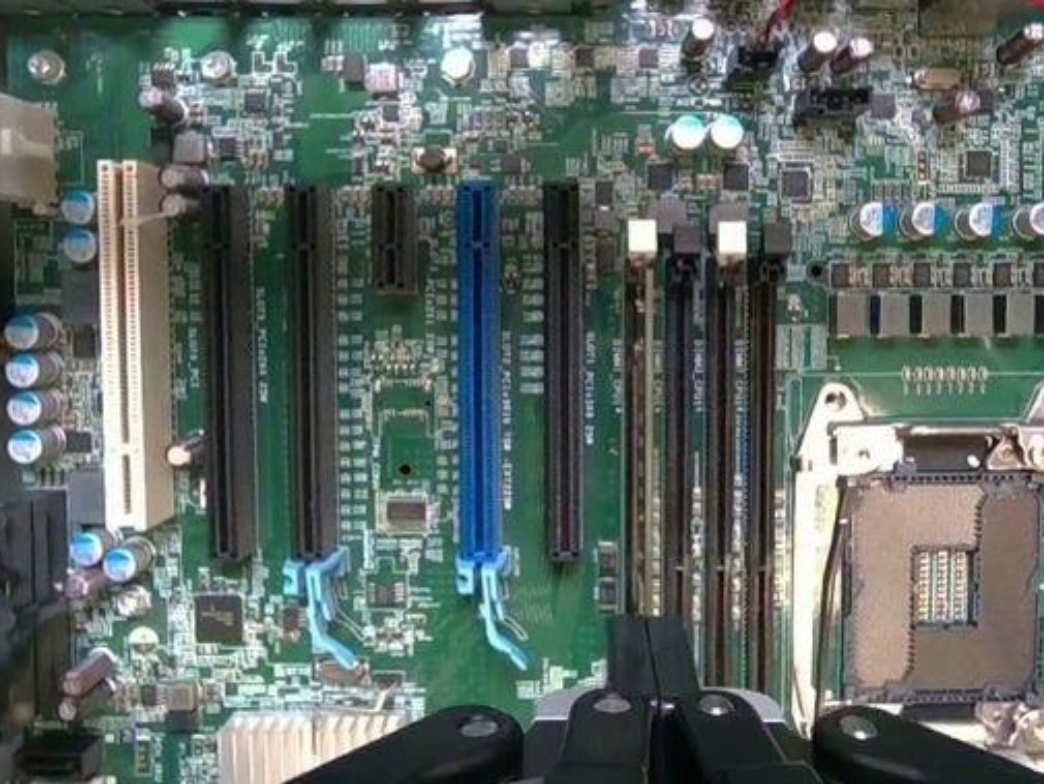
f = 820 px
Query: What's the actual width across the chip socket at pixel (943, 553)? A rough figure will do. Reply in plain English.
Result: The physical width of the chip socket at pixel (943, 553) comes out to 5 cm.
